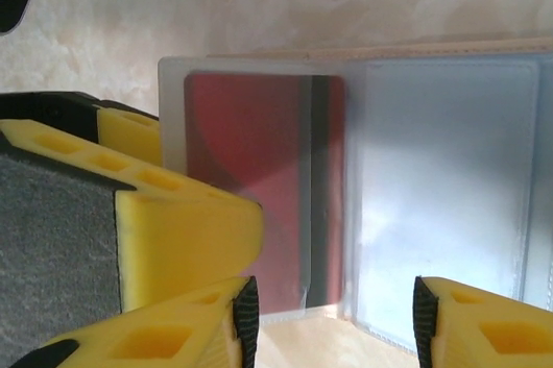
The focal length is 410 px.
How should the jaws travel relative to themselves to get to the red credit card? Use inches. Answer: 0.8 to the left, 0.9 up, 1.6 forward
